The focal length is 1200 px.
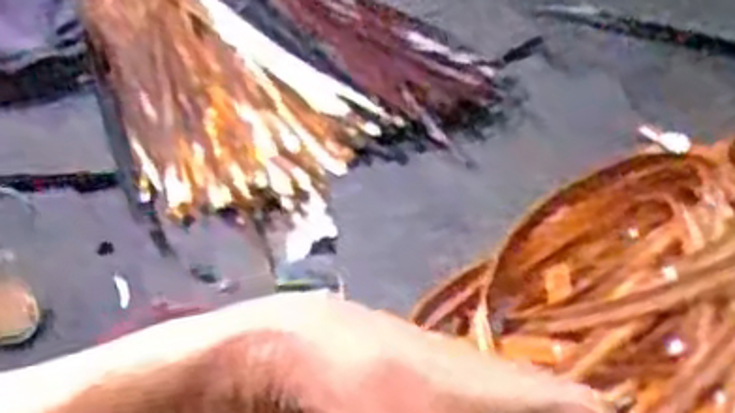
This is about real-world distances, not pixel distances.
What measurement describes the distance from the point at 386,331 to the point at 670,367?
35.8 centimetres

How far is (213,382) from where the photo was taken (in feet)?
1.212

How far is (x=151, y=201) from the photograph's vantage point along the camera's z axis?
3.088 feet

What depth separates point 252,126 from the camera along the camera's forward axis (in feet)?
3.257

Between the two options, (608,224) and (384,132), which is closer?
(608,224)

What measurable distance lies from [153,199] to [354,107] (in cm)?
18.2

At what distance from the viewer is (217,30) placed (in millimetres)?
1127

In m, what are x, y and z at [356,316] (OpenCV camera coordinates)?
(-0.004, 0.034, 0.376)

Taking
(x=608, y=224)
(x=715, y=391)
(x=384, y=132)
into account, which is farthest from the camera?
(x=384, y=132)

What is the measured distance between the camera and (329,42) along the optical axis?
3.541ft

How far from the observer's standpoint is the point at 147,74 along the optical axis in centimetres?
111.6

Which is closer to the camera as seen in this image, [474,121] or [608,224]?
[608,224]

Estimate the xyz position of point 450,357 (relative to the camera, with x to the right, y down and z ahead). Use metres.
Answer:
(0.025, 0.046, 0.371)

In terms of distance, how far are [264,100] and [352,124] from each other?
0.316ft

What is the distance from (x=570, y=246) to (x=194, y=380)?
0.506 m

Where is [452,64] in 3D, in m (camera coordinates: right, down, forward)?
(0.070, -0.119, 1.016)

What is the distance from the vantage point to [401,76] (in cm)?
102.7

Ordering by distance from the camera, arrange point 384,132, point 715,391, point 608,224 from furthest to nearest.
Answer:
1. point 384,132
2. point 608,224
3. point 715,391

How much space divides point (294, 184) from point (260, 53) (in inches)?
7.13

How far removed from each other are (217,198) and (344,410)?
578mm

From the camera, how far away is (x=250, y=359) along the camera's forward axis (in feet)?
1.213

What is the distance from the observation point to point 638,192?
2.668 ft
